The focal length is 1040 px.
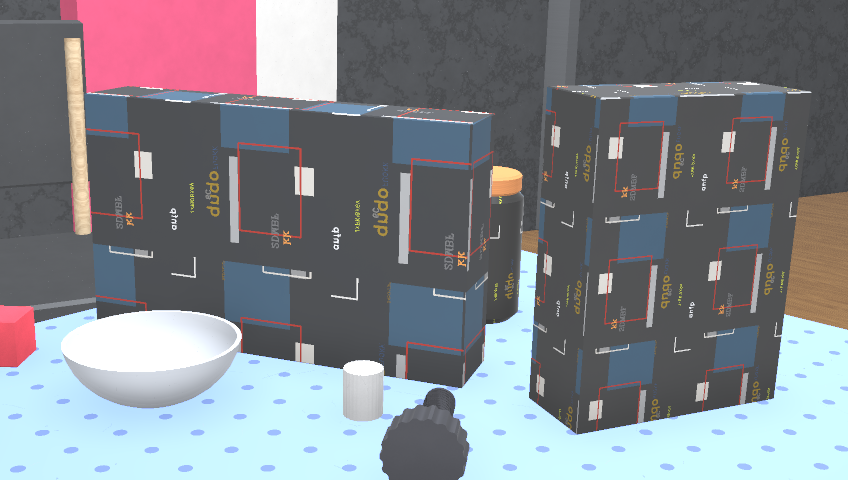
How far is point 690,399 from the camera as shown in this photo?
27.07 inches

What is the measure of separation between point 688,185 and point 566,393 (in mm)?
152

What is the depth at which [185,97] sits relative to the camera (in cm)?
75.9

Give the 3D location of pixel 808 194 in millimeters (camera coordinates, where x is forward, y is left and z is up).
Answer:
(4671, -1730, 205)

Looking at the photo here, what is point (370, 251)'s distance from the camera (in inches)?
28.34

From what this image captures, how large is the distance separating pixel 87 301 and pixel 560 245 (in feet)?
3.612

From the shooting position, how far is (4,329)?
28.67 inches

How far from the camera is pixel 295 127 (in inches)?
28.20

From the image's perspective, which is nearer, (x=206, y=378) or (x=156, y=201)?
(x=206, y=378)

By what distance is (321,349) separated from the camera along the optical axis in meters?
0.751

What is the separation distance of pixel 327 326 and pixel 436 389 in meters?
0.136

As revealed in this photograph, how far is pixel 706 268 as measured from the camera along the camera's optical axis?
66.5 cm

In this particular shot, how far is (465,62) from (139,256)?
2.912m

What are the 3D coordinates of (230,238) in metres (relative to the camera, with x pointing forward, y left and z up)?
(0.754, 0.141, 0.001)

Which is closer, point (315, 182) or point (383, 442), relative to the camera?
point (383, 442)

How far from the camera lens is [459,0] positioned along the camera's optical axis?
3534 millimetres

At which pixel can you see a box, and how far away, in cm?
(298, 223), 73.3 cm

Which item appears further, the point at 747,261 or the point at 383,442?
the point at 747,261
